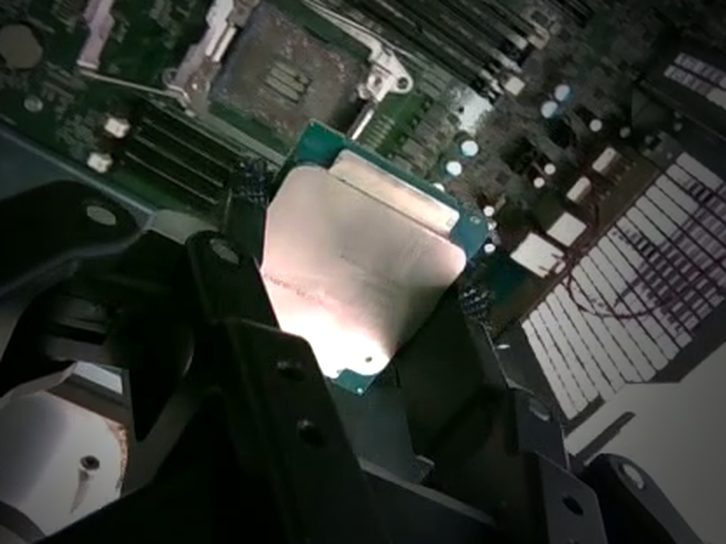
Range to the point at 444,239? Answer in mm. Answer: around 143 millimetres
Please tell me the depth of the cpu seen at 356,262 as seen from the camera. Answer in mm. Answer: around 144 millimetres
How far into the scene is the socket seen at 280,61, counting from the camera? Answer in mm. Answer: around 325 millimetres
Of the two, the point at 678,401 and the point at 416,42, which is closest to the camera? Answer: the point at 678,401
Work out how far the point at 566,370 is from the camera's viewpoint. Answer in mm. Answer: around 310 millimetres
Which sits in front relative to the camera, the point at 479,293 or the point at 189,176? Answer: the point at 479,293
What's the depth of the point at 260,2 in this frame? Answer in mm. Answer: around 311 millimetres
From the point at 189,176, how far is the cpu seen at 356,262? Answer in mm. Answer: around 226 millimetres
